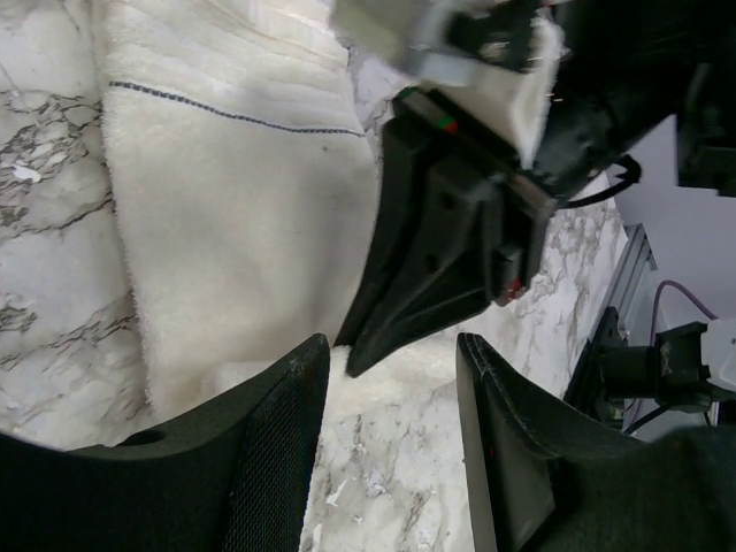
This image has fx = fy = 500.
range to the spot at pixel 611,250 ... 68 cm
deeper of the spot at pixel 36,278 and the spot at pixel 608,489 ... the spot at pixel 36,278
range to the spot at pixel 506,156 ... 18 cm
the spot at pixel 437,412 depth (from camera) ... 37 cm
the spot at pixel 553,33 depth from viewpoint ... 15 cm
